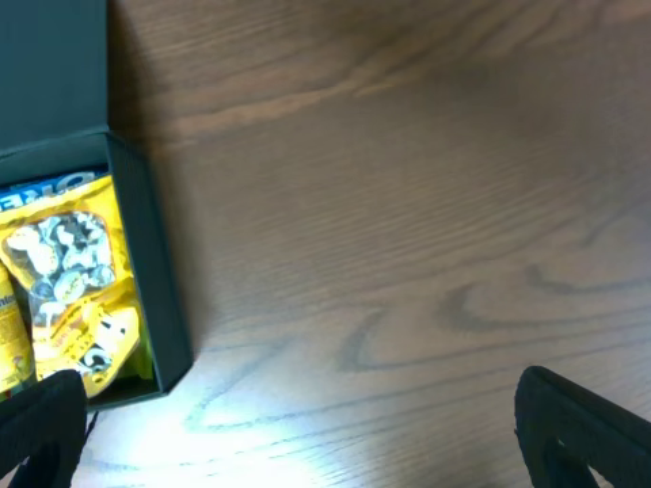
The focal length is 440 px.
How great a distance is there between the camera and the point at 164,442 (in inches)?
14.06

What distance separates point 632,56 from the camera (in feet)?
1.310

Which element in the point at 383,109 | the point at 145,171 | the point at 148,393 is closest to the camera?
the point at 148,393

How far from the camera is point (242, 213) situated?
36.8cm

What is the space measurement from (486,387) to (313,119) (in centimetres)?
26.9

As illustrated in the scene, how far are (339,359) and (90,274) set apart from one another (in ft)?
0.676

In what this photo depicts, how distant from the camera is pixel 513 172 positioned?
0.388 metres

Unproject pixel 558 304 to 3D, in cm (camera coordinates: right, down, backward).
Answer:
(19.7, 5.1, -38.8)

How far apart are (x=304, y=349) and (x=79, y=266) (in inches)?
7.31

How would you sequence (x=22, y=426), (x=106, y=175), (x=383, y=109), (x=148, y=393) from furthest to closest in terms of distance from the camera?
(x=383, y=109)
(x=106, y=175)
(x=148, y=393)
(x=22, y=426)

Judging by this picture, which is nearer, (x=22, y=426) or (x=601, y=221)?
(x=22, y=426)

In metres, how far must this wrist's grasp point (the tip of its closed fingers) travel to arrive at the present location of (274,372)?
0.284

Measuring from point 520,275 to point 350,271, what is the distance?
14.5cm

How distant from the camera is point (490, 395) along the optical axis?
1.249 ft

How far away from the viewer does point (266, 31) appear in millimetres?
374

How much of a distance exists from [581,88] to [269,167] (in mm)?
279

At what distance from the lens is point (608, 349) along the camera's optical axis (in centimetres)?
39.0

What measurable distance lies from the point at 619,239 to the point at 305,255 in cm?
26.9

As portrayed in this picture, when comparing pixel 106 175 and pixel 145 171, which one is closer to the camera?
pixel 106 175

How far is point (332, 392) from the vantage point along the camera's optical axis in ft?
1.214

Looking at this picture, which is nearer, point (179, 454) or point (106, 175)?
point (106, 175)

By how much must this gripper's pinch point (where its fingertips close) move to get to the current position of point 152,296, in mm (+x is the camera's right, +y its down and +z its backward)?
(-115, 2, -206)

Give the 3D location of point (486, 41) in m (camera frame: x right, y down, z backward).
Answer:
(0.139, -0.176, -0.389)

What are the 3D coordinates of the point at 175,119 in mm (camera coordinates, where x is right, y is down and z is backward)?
(-128, -106, -366)

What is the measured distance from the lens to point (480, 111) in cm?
38.7

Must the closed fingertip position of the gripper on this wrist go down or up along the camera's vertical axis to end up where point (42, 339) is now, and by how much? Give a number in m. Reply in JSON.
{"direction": "down", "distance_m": 0.031}

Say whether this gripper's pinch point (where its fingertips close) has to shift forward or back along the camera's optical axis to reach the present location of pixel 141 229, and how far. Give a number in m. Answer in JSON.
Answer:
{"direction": "forward", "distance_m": 0.219}
